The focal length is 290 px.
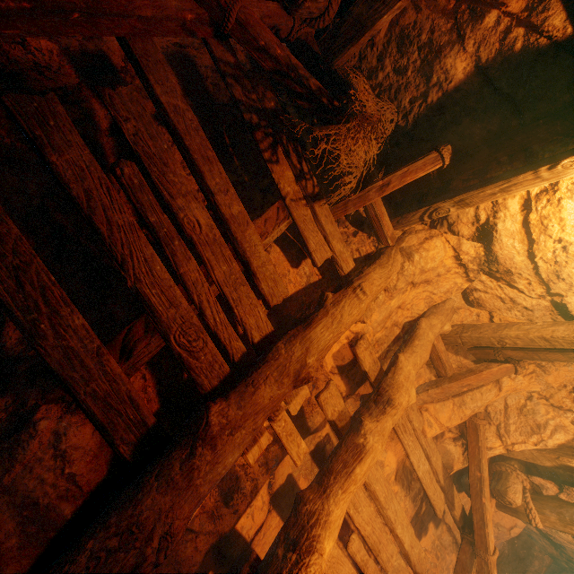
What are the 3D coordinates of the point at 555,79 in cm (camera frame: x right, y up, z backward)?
(215, 166, -230)

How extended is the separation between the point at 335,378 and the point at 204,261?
6.62 feet

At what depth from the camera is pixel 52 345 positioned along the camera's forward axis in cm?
146

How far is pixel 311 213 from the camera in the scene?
286 centimetres

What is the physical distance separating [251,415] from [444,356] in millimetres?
2944

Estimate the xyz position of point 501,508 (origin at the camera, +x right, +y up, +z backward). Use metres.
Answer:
(3.02, -3.12, -4.03)

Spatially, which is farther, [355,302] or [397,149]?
[397,149]

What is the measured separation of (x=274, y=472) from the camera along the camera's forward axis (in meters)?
2.87

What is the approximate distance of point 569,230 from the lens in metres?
2.66

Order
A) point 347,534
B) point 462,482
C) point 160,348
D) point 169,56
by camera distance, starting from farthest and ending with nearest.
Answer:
point 462,482 → point 347,534 → point 169,56 → point 160,348

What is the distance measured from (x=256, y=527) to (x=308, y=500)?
0.97m

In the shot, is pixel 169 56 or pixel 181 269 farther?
pixel 169 56

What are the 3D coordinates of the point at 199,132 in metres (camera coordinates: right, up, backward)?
(-0.65, 1.16, -2.14)

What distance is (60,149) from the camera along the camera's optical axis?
63.1 inches

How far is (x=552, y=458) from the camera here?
3.71m

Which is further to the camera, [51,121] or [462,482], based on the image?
[462,482]

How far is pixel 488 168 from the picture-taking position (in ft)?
9.45

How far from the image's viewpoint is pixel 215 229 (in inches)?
84.4

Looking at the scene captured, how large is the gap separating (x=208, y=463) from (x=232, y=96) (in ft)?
8.91

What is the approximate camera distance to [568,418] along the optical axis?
3586mm

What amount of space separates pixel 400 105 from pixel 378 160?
569mm

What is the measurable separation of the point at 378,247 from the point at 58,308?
3.00m

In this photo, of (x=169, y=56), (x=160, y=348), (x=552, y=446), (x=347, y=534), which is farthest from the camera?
(x=552, y=446)
